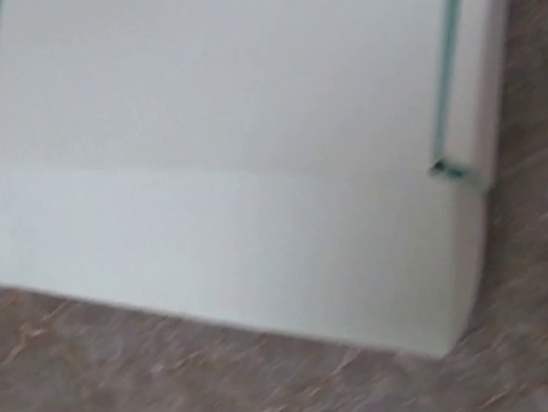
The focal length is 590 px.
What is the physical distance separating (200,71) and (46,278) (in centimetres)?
8.0

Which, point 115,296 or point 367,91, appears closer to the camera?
point 367,91

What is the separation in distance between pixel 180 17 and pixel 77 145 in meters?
0.046

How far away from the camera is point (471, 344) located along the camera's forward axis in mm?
150

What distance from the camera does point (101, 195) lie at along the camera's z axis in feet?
0.541

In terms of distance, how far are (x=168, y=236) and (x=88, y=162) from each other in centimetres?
3.3

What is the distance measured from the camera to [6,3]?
189 millimetres

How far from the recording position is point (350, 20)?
0.131 m

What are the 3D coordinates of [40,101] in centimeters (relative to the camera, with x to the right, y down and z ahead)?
(-6.8, -3.0, 17.8)

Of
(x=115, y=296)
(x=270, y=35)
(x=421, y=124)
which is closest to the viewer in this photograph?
(x=421, y=124)

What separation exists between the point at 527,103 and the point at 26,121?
0.141 meters

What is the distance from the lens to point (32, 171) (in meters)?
0.177

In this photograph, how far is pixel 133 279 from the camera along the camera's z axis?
0.536ft

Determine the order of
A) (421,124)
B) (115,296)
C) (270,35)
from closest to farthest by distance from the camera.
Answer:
(421,124)
(270,35)
(115,296)

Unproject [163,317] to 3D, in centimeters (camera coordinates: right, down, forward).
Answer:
(-3.7, 3.8, 20.1)

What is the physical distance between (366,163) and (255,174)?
0.091ft

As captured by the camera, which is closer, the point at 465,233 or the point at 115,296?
the point at 465,233

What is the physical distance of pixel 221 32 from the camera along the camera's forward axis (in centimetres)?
14.9

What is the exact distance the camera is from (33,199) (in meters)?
0.178

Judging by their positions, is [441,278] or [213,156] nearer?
[441,278]

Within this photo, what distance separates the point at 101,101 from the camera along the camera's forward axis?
166mm

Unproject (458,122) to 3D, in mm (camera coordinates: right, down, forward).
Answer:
(37, -17, 116)

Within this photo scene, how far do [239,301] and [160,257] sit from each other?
0.026 meters
